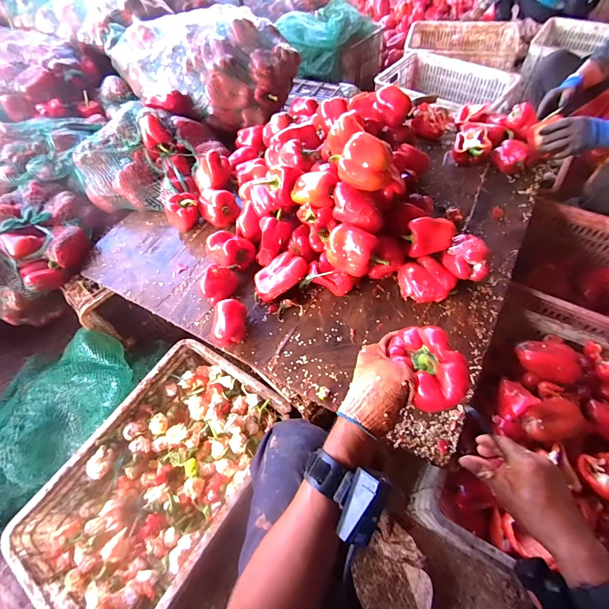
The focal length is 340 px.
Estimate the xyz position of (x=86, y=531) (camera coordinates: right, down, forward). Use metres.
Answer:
(-0.437, 0.457, 0.679)

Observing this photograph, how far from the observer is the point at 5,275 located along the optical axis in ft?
2.73

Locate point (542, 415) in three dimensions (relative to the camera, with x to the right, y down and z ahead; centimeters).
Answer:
(44.7, 20.9, 63.5)

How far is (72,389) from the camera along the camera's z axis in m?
0.87

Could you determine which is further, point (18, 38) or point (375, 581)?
point (18, 38)

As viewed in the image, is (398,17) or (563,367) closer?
(563,367)

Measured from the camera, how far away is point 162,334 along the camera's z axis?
119.3cm

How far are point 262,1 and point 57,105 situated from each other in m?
1.65

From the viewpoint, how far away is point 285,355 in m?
0.71

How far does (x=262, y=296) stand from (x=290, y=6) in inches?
87.59

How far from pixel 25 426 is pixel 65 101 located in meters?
1.07

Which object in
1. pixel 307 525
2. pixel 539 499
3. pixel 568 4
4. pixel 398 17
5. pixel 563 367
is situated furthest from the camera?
pixel 398 17

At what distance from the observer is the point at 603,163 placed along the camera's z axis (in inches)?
41.66

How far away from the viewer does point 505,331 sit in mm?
837

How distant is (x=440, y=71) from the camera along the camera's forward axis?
1.58 m

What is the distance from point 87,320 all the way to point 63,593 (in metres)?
0.56

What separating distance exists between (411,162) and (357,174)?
34.5 centimetres

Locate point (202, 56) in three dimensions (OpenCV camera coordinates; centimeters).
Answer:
(-31.3, -76.0, 103.7)

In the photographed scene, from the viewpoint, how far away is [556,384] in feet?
2.35

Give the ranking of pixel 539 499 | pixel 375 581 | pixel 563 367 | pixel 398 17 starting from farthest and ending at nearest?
pixel 398 17 > pixel 375 581 > pixel 563 367 > pixel 539 499

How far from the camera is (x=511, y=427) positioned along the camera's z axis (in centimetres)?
64.9

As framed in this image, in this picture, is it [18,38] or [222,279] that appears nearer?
[222,279]

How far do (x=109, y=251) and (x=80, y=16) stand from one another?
1.09 metres
